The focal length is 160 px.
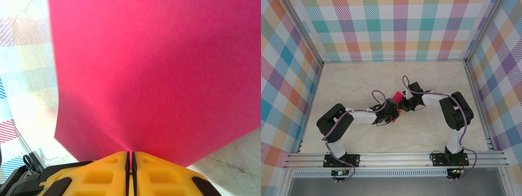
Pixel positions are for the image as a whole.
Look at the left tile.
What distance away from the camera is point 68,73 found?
6.08 inches

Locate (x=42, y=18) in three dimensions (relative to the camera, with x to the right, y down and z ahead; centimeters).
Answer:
(-9.3, -8.4, 17.2)

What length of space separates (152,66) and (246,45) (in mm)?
42

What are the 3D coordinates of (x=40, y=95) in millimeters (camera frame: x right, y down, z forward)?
(-143, -4, 258)

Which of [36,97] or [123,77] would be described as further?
[36,97]

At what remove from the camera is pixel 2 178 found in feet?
2.101

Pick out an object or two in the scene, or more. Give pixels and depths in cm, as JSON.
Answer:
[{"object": "sheet", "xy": [147, 72], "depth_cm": 9.3}]

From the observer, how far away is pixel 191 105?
0.264ft

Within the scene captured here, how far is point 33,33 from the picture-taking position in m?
0.204

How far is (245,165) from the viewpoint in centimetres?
7.2

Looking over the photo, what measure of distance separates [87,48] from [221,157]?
4.36 inches

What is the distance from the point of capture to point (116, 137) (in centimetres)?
13.2

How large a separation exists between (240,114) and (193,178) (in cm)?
3.2

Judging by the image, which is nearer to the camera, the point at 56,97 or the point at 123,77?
the point at 123,77

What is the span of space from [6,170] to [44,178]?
0.721m

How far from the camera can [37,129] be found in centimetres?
34.5

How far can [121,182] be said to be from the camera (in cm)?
6.0

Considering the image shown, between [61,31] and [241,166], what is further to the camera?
[61,31]
